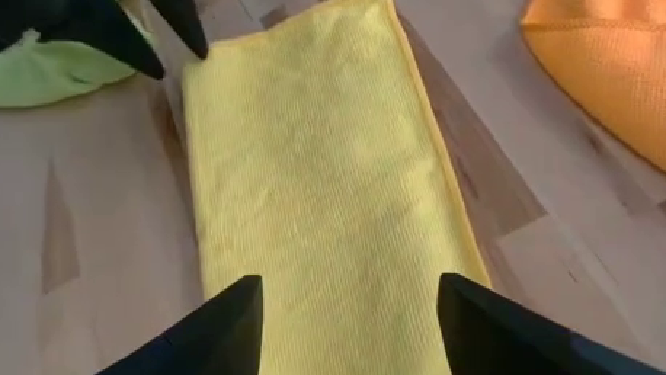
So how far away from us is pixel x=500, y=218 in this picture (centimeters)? Around 24.8 centimeters.
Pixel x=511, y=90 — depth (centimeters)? I'd say 27.9 centimeters.
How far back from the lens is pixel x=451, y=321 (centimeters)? It's about 9.6 centimeters away.
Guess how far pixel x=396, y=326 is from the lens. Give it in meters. About 0.235 meters from the camera.
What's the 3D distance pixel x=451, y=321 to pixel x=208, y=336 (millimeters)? approx 50 millimeters
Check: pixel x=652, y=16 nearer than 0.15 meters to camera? no
